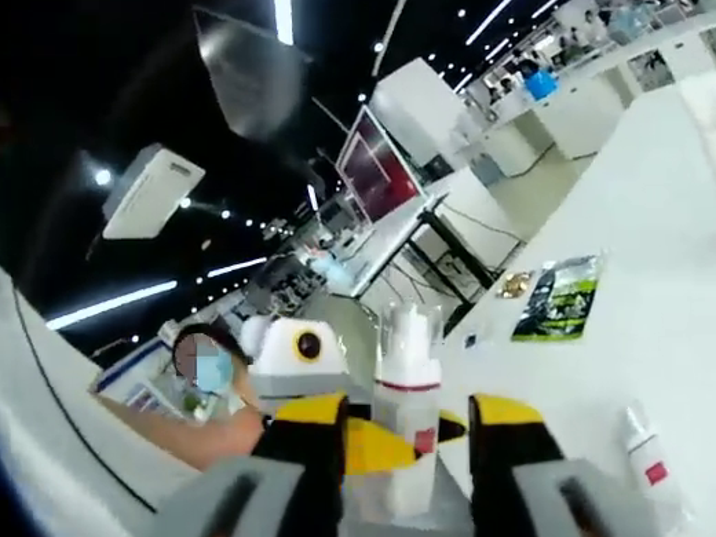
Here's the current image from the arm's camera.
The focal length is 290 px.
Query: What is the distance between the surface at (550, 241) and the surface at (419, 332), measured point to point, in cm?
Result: about 43.8 centimetres
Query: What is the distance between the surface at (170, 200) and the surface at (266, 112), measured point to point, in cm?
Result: about 261.5 centimetres
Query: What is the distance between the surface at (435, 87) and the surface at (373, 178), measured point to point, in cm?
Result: about 456.3 centimetres
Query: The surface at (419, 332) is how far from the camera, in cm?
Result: about 13.1 centimetres
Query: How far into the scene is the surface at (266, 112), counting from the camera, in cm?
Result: about 65.3 centimetres
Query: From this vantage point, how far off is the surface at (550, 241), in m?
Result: about 0.430 metres
